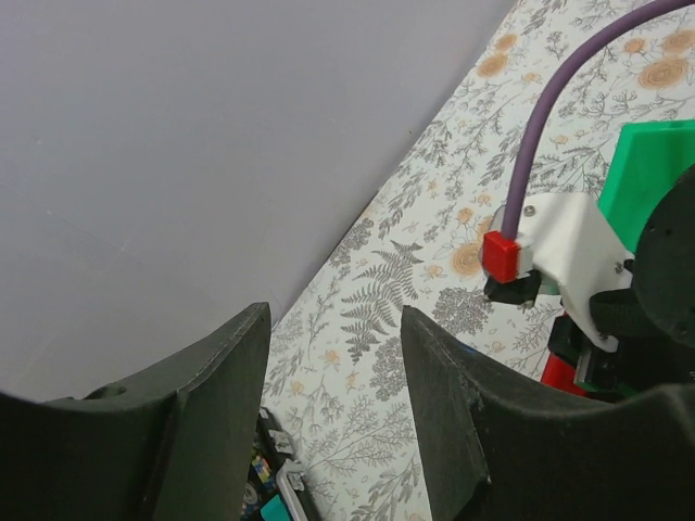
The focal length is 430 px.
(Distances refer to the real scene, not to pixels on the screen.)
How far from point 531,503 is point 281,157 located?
0.465 meters

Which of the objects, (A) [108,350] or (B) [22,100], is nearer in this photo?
(B) [22,100]

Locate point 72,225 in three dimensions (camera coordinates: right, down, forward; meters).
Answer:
(-0.245, -0.036, 0.387)

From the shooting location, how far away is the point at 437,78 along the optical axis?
0.576 metres

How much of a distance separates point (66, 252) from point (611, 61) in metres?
0.594

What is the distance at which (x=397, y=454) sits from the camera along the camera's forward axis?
15.77 inches

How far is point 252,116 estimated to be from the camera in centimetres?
44.6

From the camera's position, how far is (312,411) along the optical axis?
1.579ft

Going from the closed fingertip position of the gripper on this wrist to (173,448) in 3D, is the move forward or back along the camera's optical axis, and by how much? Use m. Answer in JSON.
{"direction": "back", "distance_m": 0.086}

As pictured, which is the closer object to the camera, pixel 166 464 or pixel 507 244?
pixel 166 464

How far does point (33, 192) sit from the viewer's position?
14.16 inches

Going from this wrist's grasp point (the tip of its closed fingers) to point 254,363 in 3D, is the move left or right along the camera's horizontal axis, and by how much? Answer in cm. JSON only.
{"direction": "left", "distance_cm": 2.3}

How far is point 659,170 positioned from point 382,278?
284mm

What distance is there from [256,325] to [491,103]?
20.18 inches

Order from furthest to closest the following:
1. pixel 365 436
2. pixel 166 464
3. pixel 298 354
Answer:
pixel 298 354
pixel 365 436
pixel 166 464

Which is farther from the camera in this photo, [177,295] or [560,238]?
[177,295]

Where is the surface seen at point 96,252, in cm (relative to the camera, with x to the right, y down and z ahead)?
(-23.5, -1.2, 40.8)

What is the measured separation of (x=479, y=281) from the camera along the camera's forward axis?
1.420 ft

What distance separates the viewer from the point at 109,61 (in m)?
0.355

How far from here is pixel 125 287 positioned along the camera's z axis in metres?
0.438

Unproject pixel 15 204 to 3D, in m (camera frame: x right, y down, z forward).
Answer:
(-0.273, -0.051, 0.356)

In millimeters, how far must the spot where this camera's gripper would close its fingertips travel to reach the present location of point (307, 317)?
409

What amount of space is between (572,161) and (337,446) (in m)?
0.382

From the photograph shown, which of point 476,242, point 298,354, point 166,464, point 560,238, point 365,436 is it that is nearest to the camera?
point 166,464

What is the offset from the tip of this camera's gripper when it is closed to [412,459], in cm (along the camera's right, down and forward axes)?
(6.9, 16.2, 24.1)

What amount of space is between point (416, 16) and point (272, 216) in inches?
11.88

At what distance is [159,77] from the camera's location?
38.1 cm
